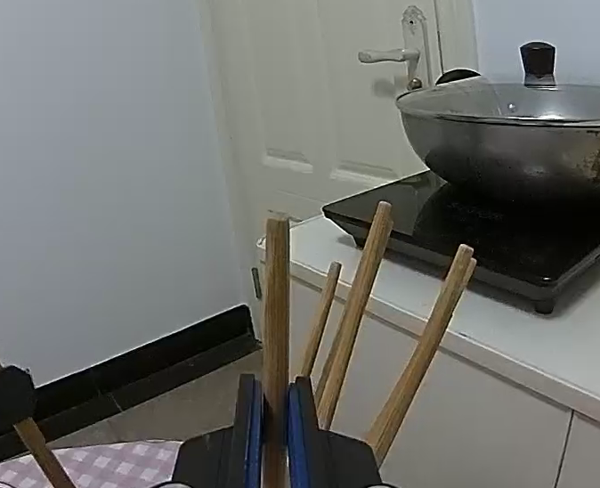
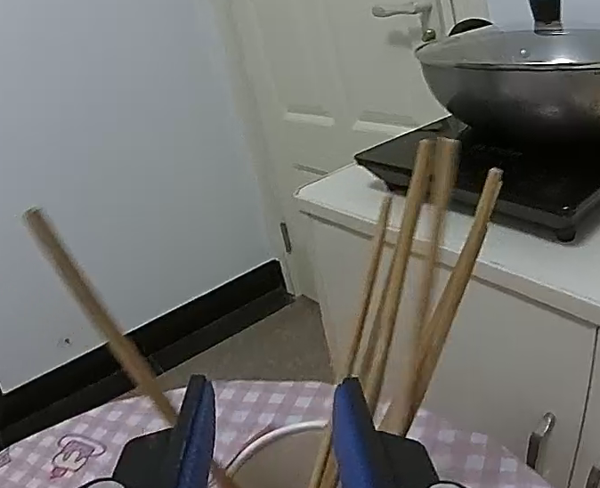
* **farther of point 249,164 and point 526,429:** point 249,164
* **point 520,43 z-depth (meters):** 0.53
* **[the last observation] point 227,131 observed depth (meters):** 1.73
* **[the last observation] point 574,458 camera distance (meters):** 0.42
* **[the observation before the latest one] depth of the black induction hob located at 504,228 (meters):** 0.48
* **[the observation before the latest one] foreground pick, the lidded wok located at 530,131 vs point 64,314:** lidded wok located at 530,131
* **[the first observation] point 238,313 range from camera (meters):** 1.90
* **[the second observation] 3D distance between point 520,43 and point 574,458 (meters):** 0.42
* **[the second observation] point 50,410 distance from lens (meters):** 1.60
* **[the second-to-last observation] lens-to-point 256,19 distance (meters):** 1.35
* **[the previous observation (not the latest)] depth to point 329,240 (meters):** 0.61
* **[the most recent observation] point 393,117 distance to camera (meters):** 1.19
